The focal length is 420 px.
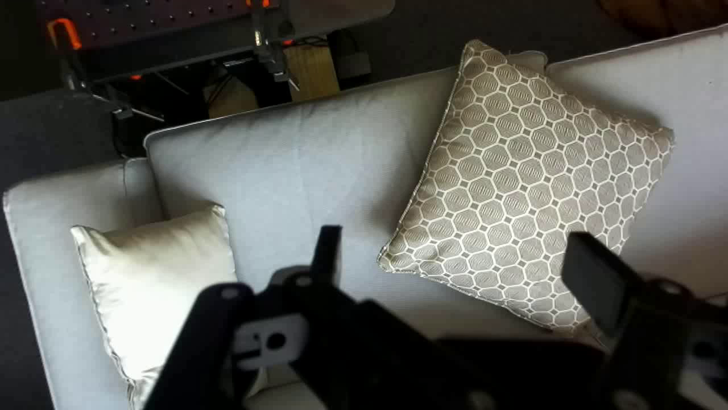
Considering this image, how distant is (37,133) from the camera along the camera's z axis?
123.2cm

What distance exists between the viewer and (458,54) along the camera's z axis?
1263mm

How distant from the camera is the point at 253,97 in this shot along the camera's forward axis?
115.7 centimetres

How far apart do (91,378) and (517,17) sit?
4.681 feet

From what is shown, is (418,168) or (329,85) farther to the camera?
(329,85)

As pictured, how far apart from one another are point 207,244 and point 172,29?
40.0 centimetres

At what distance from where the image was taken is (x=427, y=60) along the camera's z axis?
1261mm

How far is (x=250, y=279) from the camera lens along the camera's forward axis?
89.7 centimetres

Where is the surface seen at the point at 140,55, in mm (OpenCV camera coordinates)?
(-302, -201, 556)

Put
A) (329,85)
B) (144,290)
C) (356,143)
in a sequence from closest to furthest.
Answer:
1. (144,290)
2. (356,143)
3. (329,85)

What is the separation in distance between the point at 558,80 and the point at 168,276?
34.28 inches

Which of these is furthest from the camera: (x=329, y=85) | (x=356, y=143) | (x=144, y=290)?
(x=329, y=85)

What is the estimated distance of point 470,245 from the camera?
0.79 m

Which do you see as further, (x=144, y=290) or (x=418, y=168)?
(x=418, y=168)

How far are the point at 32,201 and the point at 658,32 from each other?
1.41 m

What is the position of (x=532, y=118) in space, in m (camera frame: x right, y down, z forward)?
(0.301, -0.161, 0.763)

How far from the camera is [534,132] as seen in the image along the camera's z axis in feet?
2.50

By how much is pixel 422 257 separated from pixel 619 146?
42.8 centimetres

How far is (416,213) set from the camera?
807 mm

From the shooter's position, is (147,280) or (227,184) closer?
(147,280)

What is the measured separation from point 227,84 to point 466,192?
74.6cm

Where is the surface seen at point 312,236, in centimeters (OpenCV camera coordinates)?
(-11.7, 6.3, 89.7)

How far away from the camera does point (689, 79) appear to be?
90.1cm
